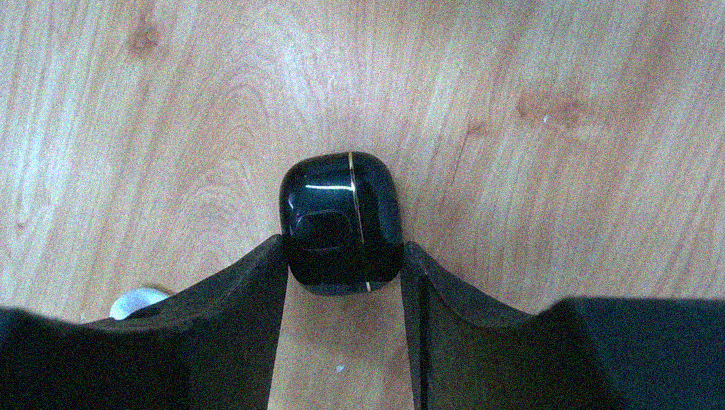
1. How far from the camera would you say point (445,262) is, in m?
about 0.152 m
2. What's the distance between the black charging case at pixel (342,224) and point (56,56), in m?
about 0.144 m
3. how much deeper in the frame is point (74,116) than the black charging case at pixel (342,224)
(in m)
about 0.026 m
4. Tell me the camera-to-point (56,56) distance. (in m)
about 0.155 m
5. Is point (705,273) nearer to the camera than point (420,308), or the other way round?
point (420,308)
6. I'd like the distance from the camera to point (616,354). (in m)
about 0.031 m
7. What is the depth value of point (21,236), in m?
about 0.165 m
